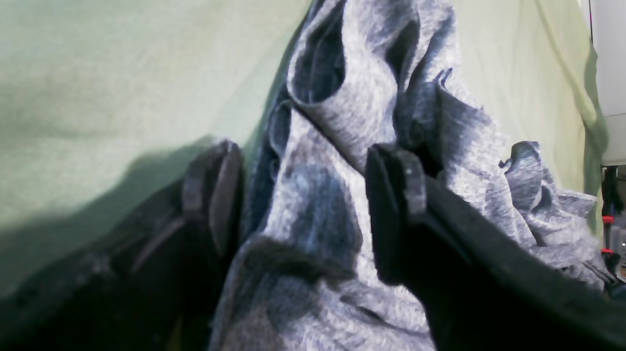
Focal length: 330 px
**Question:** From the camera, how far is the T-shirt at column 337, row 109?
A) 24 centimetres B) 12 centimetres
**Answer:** B

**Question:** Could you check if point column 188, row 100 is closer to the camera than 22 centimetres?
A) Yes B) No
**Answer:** A

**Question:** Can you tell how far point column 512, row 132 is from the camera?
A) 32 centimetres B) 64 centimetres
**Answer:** A

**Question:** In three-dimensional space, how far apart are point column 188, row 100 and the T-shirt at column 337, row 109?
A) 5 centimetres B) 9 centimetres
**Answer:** A

